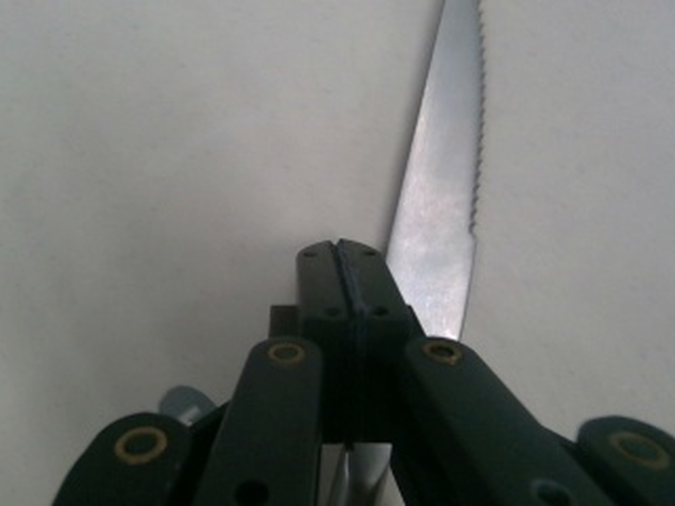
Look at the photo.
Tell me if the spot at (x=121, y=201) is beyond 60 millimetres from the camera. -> yep
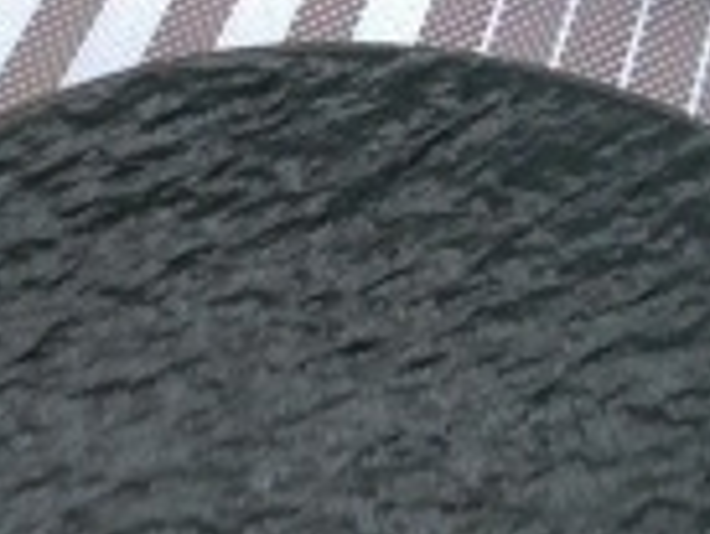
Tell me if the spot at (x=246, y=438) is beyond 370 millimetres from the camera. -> nope
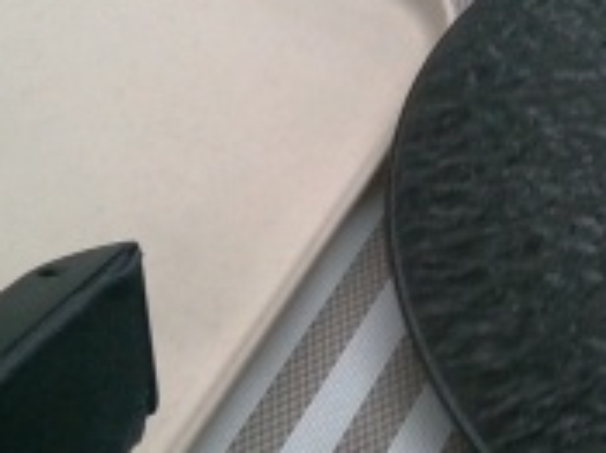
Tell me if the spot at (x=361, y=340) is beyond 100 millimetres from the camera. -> yep
